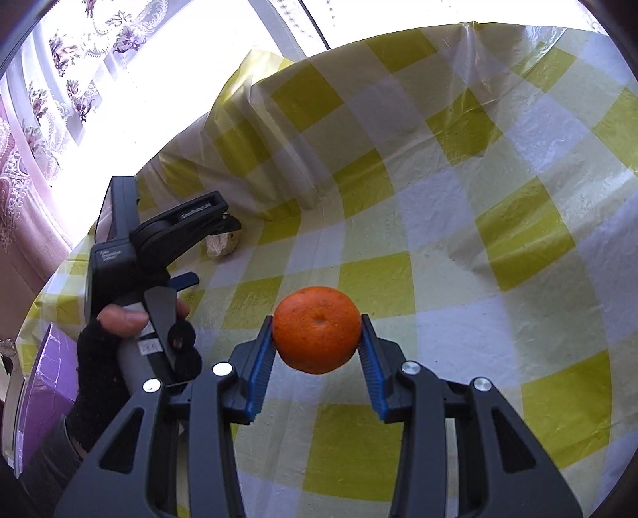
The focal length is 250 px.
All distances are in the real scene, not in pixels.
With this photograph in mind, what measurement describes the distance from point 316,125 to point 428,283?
0.604 feet

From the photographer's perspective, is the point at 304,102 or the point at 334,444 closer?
the point at 334,444

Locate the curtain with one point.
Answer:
(60,80)

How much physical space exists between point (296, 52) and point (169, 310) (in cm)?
33.3

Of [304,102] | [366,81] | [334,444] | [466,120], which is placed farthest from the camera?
[304,102]

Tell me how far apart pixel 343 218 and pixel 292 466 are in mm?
214

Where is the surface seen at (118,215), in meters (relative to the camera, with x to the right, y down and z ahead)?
(-0.150, -0.035, 0.137)

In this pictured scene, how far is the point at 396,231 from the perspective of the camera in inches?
7.64

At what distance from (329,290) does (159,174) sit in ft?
1.051

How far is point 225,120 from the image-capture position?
229mm

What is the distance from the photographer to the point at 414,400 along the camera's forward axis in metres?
0.061

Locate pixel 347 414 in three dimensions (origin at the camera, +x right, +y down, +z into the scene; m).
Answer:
(0.016, 0.084, 0.116)

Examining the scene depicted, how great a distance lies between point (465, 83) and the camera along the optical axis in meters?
0.146

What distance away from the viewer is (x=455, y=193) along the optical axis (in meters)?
0.164

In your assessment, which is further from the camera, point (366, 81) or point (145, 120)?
point (145, 120)

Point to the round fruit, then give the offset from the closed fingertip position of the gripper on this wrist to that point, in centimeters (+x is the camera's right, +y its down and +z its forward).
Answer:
(317,329), offset (-0.1, -0.9, -3.0)

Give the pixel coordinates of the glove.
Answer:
[96,371]

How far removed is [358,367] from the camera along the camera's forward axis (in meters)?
0.135

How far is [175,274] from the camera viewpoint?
1.141ft

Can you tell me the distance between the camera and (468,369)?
0.103 meters
